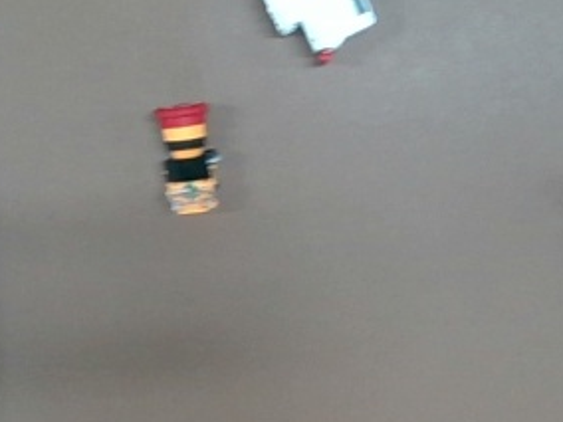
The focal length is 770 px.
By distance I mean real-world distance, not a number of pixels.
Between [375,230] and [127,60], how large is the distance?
22.0 centimetres

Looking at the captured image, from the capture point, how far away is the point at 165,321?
592 mm

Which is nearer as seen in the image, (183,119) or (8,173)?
(183,119)

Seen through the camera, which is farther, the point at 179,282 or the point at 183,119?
the point at 179,282

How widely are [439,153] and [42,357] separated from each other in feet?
1.128

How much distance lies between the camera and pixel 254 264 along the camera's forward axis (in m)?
0.585

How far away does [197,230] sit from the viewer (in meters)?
0.583

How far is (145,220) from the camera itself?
22.96 inches

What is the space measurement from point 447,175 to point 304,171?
0.106m

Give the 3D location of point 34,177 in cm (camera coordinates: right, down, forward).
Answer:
(-18.5, -2.4, 58.1)

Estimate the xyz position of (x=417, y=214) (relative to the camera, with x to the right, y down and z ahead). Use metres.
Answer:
(0.102, 0.004, 0.577)

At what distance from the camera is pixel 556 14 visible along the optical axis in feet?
1.829

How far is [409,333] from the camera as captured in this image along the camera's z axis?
589 mm

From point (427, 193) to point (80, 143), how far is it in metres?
0.260

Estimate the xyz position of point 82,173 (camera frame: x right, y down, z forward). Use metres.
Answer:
(-0.149, -0.027, 0.580)

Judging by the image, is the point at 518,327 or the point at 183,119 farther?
the point at 518,327

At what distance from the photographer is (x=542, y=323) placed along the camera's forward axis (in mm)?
585

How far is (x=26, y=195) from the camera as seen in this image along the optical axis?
58.3 centimetres

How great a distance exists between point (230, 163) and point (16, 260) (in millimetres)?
181

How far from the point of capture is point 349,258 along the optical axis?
0.583m

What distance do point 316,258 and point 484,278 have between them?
13.0 centimetres
